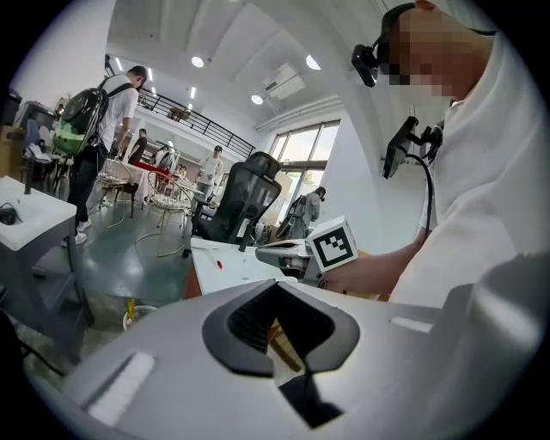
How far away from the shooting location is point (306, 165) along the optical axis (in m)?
3.841

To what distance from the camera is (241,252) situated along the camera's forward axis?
0.783 m

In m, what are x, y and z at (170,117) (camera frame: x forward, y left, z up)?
(3.422, 3.987, 3.875)

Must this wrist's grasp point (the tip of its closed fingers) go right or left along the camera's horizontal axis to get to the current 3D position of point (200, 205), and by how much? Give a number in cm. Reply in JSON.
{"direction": "left", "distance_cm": 61.0}

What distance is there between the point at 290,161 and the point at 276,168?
386.1 centimetres

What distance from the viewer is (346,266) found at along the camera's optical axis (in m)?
0.201

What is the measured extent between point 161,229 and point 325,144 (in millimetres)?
4491

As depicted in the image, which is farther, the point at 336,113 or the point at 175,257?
the point at 336,113

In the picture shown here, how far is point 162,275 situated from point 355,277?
125.6 centimetres

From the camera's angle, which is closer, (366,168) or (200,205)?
(200,205)

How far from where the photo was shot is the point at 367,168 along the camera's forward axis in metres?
2.315

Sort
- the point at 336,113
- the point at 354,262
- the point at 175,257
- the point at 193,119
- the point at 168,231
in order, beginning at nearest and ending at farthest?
the point at 354,262
the point at 175,257
the point at 168,231
the point at 336,113
the point at 193,119

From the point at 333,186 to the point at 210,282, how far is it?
3.042 m

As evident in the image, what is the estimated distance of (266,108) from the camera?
456.1 cm

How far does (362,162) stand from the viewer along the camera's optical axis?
242.0cm

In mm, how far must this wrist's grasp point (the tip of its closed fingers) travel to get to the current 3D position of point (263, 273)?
586

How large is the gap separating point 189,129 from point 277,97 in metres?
3.581

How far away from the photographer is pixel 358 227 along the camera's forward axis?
87.59 inches

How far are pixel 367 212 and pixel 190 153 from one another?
252.98 inches

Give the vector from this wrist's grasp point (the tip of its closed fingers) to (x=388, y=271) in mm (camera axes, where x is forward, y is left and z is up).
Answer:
(56, -181, -37)

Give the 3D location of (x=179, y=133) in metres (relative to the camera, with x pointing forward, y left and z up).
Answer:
(3.826, 3.674, 3.261)

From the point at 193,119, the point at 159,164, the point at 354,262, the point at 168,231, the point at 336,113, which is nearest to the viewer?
the point at 354,262

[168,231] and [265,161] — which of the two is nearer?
[265,161]

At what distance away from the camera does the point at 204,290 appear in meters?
0.365

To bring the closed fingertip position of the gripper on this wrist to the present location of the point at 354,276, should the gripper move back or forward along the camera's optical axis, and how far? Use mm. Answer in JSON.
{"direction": "forward", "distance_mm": 85}

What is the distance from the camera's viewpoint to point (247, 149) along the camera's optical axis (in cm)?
540.0

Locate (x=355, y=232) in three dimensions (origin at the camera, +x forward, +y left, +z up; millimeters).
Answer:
(2247, -1551, -281)
